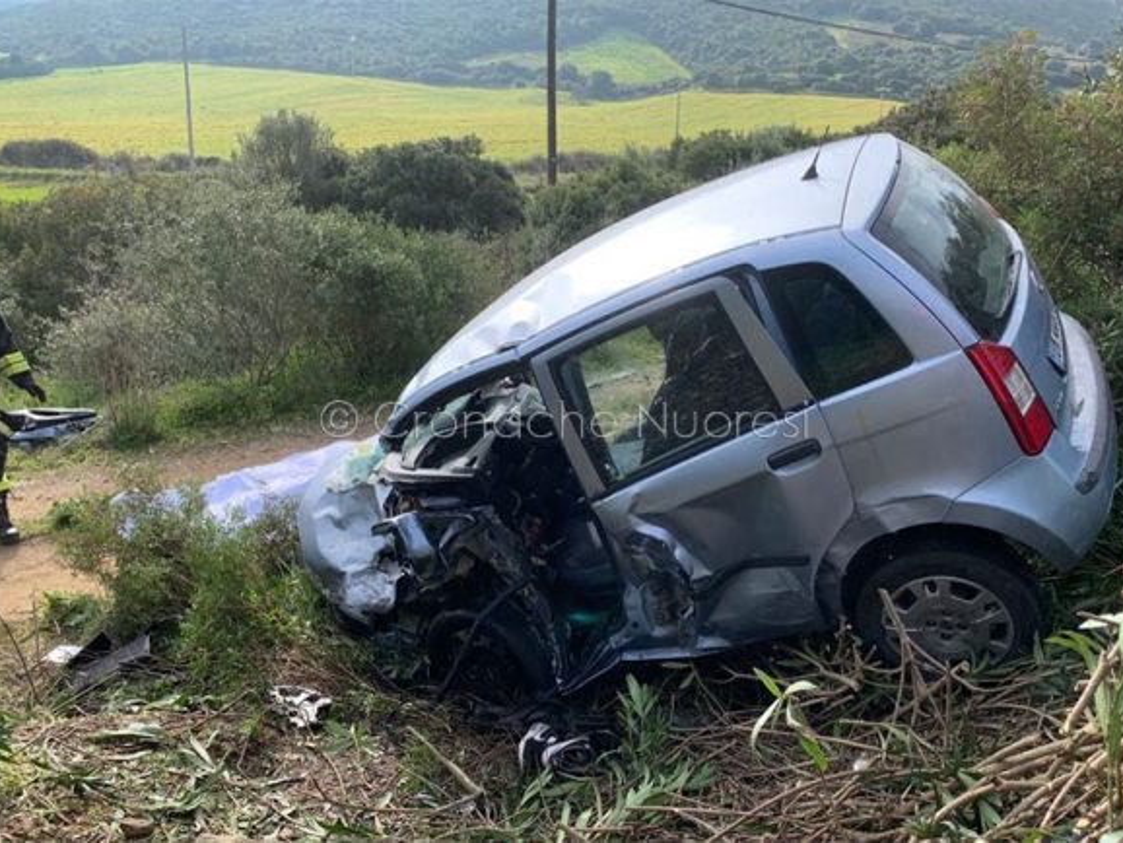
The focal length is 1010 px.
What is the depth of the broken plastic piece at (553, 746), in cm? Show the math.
Edges: (517, 748), (600, 752)
True size: about 29.2 cm
Size in pixels = sqrt((600 - 517)^2 + (752 - 748)^2) = 83 px
Depth = focal length * true size / size in pixels = 1010 * 29.2 / 83 = 355.3 cm
